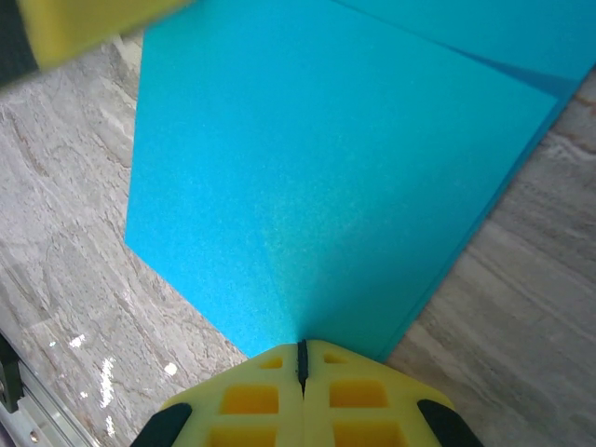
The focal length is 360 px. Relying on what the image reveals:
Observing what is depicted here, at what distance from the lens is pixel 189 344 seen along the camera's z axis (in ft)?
0.416

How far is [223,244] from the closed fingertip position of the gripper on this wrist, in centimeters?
3.8

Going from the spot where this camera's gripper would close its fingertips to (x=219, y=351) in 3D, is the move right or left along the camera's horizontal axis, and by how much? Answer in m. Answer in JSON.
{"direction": "left", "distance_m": 0.027}

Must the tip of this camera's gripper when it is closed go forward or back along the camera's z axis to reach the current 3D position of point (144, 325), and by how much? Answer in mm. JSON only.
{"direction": "forward", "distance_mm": 48}

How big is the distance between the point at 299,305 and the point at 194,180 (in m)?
0.045

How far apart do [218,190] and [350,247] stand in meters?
0.039

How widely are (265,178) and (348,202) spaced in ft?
0.071

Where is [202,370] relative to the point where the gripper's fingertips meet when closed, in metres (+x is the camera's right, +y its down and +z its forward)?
(-0.035, 0.016, 0.034)

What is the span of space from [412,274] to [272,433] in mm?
38

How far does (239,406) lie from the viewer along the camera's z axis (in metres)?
0.072

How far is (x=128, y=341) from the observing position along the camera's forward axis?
0.153 metres

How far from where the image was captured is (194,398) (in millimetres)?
66

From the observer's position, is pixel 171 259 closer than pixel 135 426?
Yes

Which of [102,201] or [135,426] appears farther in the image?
[135,426]

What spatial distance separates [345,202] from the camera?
0.249 feet

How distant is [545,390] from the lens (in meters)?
0.064

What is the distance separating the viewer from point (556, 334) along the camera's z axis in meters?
0.061

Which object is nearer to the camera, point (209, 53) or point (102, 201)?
point (209, 53)

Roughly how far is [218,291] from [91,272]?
80 mm

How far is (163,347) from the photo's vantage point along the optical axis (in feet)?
0.453

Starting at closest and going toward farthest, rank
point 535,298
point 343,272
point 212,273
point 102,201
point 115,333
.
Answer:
point 535,298, point 343,272, point 212,273, point 102,201, point 115,333

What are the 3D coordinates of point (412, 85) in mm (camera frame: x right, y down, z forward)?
(19, -24, 62)

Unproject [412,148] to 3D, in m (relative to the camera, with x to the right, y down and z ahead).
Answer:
(0.020, -0.013, 0.065)

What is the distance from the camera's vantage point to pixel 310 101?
0.073 m

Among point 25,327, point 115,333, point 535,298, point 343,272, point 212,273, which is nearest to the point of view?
point 535,298

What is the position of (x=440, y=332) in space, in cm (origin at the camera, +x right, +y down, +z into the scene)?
(2.8, 2.2, 7.2)

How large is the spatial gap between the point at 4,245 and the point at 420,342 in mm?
243
